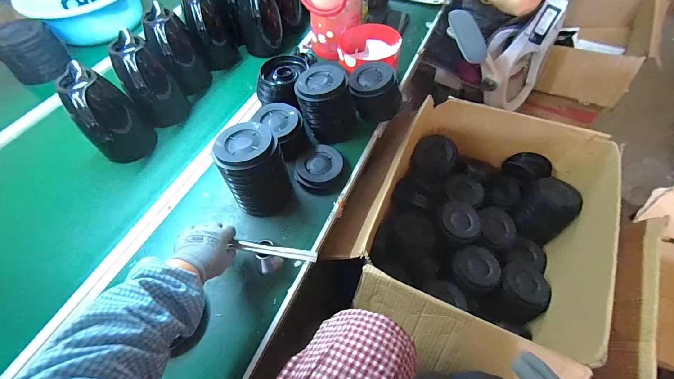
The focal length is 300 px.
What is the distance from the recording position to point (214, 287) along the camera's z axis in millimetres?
576

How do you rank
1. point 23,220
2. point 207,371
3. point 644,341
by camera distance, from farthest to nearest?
1. point 23,220
2. point 644,341
3. point 207,371

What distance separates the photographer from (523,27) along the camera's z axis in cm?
102.8

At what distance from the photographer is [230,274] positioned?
0.59 m

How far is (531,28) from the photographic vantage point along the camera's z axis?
97.8 cm

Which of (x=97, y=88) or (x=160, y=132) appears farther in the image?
(x=160, y=132)

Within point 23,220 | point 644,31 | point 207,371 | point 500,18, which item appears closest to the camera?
point 207,371

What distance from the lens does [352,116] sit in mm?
794

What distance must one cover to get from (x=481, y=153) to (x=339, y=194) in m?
0.59

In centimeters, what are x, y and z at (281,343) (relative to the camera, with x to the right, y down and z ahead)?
(-13.8, 37.9, 74.5)

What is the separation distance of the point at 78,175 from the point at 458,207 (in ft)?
3.21

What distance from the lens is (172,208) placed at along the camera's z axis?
0.67 m

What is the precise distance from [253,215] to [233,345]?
9.96 inches

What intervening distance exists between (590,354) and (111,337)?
0.72 meters

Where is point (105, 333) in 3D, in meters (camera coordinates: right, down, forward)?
(-0.230, 0.143, 0.299)

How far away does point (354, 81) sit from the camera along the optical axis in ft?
2.48

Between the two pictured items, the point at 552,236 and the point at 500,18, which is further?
the point at 500,18

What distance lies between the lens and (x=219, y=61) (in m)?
0.91

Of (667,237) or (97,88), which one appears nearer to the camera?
(97,88)

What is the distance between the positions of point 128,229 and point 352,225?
512 mm

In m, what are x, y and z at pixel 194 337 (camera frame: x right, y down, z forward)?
(-0.249, 0.258, 0.527)

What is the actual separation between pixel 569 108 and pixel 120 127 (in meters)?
2.02

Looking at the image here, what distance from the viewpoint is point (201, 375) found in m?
0.50
